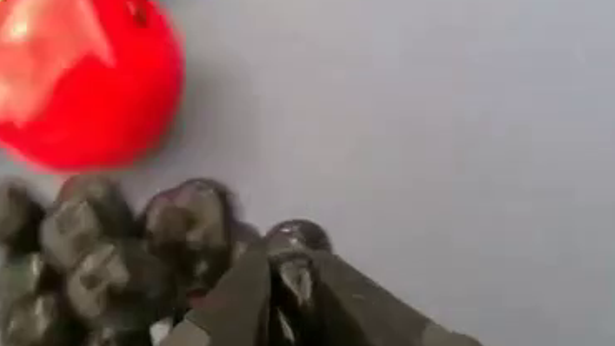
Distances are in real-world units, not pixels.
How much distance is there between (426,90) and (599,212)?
0.066m

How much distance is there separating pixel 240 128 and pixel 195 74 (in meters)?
0.044

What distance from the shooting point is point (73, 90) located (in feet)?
0.612

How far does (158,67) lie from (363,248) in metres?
0.102

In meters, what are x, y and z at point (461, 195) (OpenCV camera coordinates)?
(0.046, 0.007, 0.170)

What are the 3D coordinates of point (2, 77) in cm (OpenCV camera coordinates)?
(-11.1, -3.5, 18.5)

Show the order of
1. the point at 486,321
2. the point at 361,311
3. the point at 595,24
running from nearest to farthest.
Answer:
1. the point at 361,311
2. the point at 486,321
3. the point at 595,24

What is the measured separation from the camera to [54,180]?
0.799 ft

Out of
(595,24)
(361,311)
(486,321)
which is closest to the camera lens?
(361,311)

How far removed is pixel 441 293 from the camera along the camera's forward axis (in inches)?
6.23

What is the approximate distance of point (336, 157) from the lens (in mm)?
192

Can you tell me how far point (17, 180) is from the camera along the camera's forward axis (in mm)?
254

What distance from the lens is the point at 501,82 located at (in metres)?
0.183

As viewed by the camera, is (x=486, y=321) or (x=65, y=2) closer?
(x=486, y=321)

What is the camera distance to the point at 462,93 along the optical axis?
7.33 inches

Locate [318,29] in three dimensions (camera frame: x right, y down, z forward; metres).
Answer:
(0.004, -0.059, 0.224)

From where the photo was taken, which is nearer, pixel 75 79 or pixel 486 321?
pixel 486 321

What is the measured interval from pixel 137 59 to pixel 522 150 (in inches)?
5.30

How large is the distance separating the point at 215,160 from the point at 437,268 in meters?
0.095

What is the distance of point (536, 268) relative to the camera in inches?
6.02

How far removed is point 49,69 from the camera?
185 millimetres

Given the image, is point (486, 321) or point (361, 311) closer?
point (361, 311)

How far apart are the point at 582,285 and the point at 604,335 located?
0.013 metres
